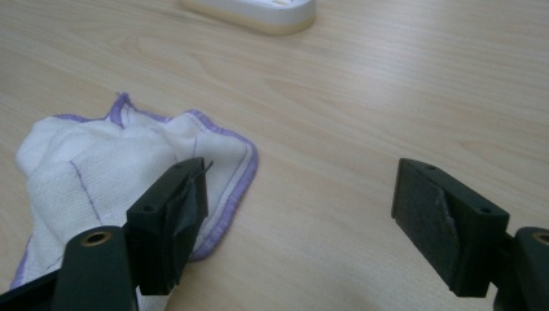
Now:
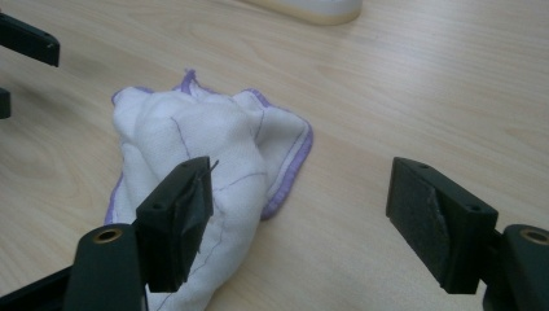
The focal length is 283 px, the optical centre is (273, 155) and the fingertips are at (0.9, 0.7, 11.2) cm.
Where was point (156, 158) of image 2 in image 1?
[49, 212]
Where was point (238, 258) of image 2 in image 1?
out of view
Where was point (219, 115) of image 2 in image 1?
[133, 152]
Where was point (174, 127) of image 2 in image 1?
[72, 173]
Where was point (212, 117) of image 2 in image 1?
[124, 155]
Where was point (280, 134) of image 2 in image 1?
[218, 160]
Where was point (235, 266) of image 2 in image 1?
out of view
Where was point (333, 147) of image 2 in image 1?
[279, 170]
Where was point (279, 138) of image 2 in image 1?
[218, 164]
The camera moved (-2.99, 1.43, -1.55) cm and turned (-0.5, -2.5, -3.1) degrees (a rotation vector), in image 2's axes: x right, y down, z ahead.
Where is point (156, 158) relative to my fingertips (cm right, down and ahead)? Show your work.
Same point in image 1: (49, 212)
Lens distortion: small
Corrected for the turn = (49, 212) rotated by (0.5, 2.5, 3.1) degrees = (66, 196)
Shift in x = 66 - 156 = -90 px
Pixels from centre = 66 - 273 = -207 px
Depth = (focal length * move right - pixels from centre * move ahead) / shift = (283 * (-2.99) - (-207) * (-1.55)) / (-90) = (-846.17 - 320.85) / (-90) = -1167.02 / (-90) = 13.0 cm
Right of the camera = (x - centre x) * depth / focal length = (156 - 273) * 13.0 / 283 = -5.4 cm
Down from the camera = (y - centre y) * depth / focal length = (158 - 155) * 13.0 / 283 = 0.1 cm
From the fingertips = (right, down, depth) - fingertips = (-5.4, 0.1, 13.0) - (0.9, 0.7, 11.2) = (-6.3, -0.6, 1.8) cm
Would the fingertips close on that exact spot? no
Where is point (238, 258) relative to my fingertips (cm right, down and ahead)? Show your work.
Same point in image 1: out of view, so can't triangulate
Depth ≈ 13.7 cm
Right of the camera = (x - centre x) * depth / focal length = (238 - 273) * 13.7 / 283 = -1.7 cm
Down from the camera = (y - centre y) * depth / focal length = (258 - 155) * 13.7 / 283 = 5.0 cm
From the fingertips = (right, down, depth) - fingertips = (-1.7, 5.0, 13.7) - (0.9, 0.7, 11.2) = (-2.6, 4.3, 2.5) cm
Would the fingertips close on that exact spot? no
